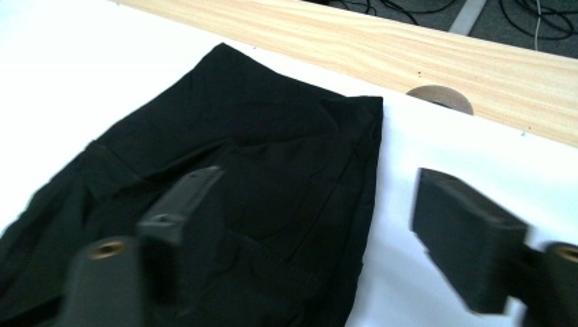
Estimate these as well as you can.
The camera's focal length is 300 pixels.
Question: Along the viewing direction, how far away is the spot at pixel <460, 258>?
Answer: It's about 7.3 cm away.

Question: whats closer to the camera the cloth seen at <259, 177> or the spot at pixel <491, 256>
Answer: That would be the spot at pixel <491, 256>.

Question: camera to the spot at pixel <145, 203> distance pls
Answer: Depth: 17.6 cm.

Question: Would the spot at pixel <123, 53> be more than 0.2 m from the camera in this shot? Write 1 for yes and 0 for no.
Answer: 1

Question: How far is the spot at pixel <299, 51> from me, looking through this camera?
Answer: Roughly 27.1 cm from the viewpoint.

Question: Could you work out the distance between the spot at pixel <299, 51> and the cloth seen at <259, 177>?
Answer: Looks like 15.6 cm.

